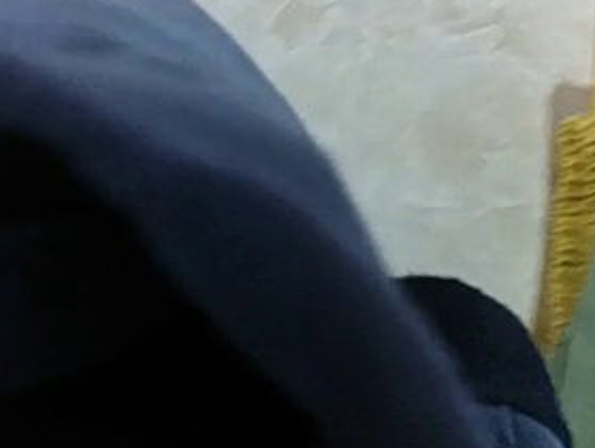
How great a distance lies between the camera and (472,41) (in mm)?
271

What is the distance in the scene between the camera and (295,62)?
25.9cm

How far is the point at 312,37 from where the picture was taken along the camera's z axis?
0.261 meters

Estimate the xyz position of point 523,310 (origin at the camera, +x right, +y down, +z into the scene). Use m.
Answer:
(0.083, 0.031, 0.257)

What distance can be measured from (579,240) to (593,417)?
7.9 centimetres

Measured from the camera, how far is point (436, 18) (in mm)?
270

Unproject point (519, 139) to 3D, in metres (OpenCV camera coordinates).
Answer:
(0.084, -0.033, 0.268)

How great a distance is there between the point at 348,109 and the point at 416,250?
56 millimetres

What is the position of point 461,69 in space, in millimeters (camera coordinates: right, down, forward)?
(62, -59, 268)

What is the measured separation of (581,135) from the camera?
25.4 cm

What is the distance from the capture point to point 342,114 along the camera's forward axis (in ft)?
0.848

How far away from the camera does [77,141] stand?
0.074 metres

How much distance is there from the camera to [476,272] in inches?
10.11

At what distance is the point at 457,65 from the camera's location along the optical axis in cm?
26.8
